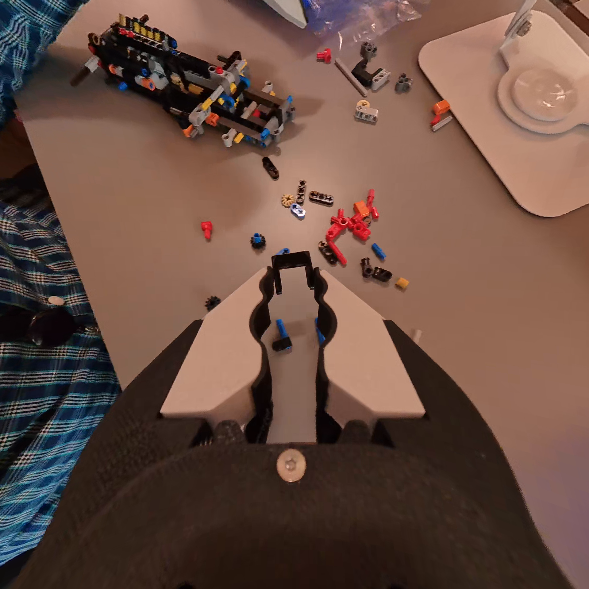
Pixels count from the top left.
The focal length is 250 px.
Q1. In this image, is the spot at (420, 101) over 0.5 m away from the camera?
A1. no

